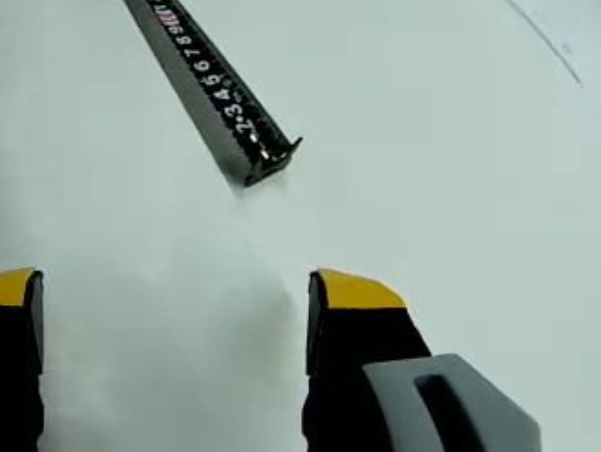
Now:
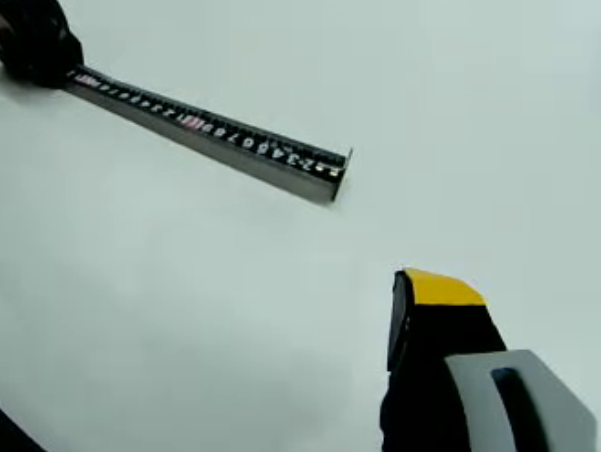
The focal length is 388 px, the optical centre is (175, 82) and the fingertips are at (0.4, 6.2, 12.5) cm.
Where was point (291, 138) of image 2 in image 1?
[250, 89]
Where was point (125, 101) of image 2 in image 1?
out of view
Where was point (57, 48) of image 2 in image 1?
out of view
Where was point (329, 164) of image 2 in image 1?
[265, 142]
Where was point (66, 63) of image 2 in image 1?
out of view
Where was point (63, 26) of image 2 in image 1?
out of view
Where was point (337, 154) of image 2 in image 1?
[283, 136]
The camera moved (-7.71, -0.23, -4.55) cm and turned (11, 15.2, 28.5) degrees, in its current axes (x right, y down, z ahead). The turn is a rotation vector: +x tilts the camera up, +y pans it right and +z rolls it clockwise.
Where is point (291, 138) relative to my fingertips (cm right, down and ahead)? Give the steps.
In image 1: (250, 89)
Lens distortion: small
Without the rotation = (250, 89) rotated by (-11, -15.2, -28.5) degrees = (163, 150)
Parallax in x = 163 - 291 = -128 px
Pixels from centre = 163 - 175 = -12 px
Depth = (focal length · move right - pixels from centre · move ahead) / parallax = (388 · (-7.71) - (-12) · (-4.55)) / (-128) = (-2991.48 - 54.6) / (-128) = -3046.08 / (-128) = 23.8 cm
Right of the camera ≈ 7.4 cm
Down from the camera ≈ 3.5 cm
From the fingertips = (right, down, depth) - fingertips = (7.4, 3.5, 23.8) - (0.4, 6.2, 12.5) = (7.0, -2.7, 11.3) cm
If I closed now, would that point be between the fingertips? no
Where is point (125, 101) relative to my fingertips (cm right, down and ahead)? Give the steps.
In image 1: out of view, so can't triangulate
Depth by eye ≈ 27.7 cm
Right of the camera = (x - centre x) · depth / focal length = (125 - 175) · 27.7 / 388 = -3.6 cm
Down from the camera = (y - centre y) · depth / focal length = (101 - 82) · 27.7 / 388 = 1.4 cm
From the fingertips = (right, down, depth) - fingertips = (-3.6, 1.4, 27.7) - (0.4, 6.2, 12.5) = (-4.0, -4.8, 15.2) cm
If I closed now, would that point be between the fingertips? no
